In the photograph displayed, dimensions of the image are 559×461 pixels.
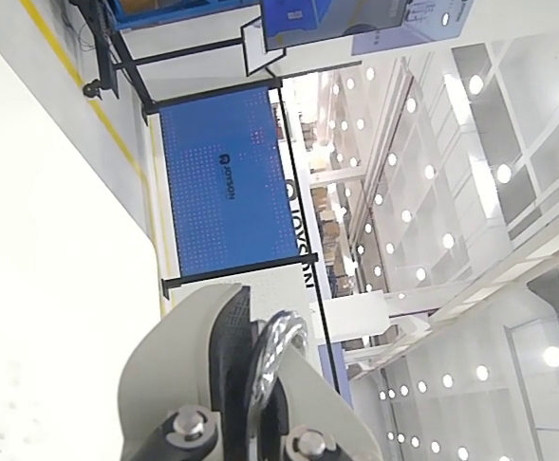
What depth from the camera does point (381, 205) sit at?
9154 millimetres

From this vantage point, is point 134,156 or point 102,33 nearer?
point 102,33

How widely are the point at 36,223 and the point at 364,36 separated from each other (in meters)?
3.45

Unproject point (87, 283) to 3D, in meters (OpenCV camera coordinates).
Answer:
(-0.200, 0.053, 0.464)

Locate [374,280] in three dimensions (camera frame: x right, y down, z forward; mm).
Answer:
(1864, 973, 8988)

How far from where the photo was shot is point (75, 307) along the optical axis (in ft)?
1.40

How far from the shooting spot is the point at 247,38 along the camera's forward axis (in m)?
3.02

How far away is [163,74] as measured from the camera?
144.06 inches

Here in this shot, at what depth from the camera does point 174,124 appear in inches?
148.60

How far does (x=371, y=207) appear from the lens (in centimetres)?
913.9

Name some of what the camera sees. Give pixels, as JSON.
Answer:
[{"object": "silver shackle", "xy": [276, 352]}]

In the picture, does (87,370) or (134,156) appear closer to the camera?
(87,370)

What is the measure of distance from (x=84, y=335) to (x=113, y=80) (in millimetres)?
2538

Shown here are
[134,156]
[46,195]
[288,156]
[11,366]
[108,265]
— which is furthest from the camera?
[288,156]

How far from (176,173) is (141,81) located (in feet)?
2.35

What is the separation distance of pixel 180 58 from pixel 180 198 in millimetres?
992

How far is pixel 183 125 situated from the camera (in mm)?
3769

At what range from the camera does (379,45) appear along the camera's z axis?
3629 millimetres
